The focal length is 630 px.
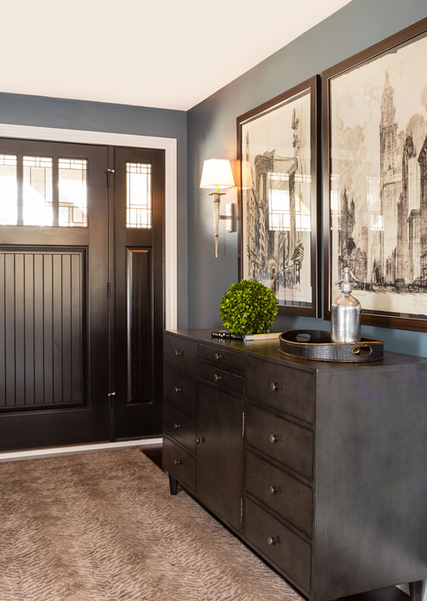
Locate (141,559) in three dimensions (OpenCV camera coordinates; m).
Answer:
(-0.32, 1.14, 2.75)

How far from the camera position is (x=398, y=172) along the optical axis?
252cm

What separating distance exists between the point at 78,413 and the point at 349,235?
8.43ft

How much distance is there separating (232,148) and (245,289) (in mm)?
1285

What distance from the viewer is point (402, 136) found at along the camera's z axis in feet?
8.18

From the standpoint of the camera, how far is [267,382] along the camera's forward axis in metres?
2.45

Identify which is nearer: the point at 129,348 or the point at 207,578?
the point at 207,578

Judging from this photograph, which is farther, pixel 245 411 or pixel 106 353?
pixel 106 353

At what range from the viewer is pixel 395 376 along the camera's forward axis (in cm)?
220

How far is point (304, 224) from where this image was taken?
10.4 feet

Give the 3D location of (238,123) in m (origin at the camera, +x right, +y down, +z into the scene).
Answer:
(0.15, -1.07, 3.85)

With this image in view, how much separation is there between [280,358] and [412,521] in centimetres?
74

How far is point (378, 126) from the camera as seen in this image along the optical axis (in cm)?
262

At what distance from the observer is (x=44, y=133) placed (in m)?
4.36

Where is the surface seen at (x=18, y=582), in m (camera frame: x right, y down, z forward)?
(-0.79, 1.15, 2.54)

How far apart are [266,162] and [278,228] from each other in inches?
15.7

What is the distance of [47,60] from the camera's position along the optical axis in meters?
3.61

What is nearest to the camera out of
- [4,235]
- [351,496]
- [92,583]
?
[351,496]

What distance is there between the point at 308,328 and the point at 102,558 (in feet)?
4.78

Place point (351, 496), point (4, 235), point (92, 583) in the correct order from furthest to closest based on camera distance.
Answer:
point (4, 235)
point (92, 583)
point (351, 496)

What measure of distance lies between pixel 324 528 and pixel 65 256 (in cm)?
295

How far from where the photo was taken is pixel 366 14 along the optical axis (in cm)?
272

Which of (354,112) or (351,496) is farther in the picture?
(354,112)
